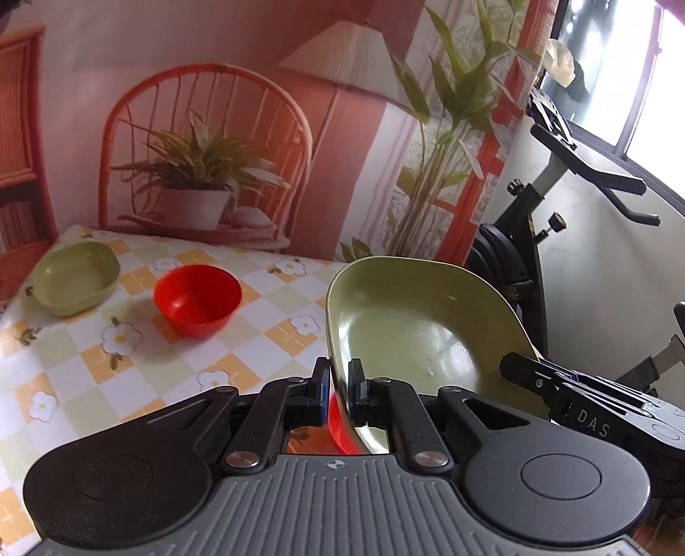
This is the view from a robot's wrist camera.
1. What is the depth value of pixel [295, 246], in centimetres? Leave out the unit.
71.9
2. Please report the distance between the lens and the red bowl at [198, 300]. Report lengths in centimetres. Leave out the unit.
41.5
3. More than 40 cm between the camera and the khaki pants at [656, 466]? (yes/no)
Not in the image
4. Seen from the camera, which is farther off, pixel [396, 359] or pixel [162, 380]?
pixel [162, 380]
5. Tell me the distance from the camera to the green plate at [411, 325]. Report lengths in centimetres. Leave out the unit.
21.3
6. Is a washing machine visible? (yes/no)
No
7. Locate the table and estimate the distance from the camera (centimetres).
[77, 385], 25.8 cm
